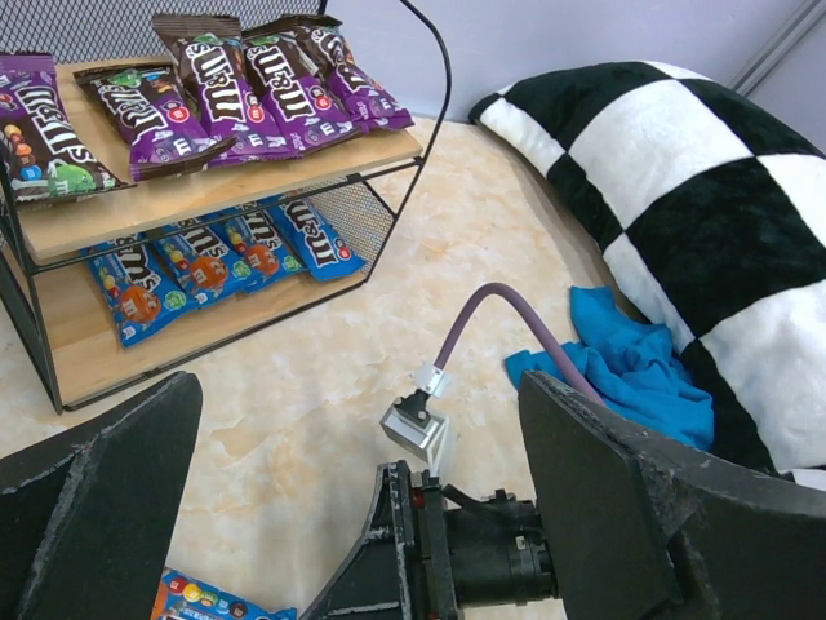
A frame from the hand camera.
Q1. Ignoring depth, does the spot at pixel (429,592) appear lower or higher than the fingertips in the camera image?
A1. lower

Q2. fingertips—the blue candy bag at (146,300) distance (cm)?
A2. 32.9

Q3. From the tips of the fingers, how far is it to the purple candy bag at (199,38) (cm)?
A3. 32.7

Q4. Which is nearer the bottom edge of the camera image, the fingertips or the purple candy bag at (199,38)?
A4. the fingertips

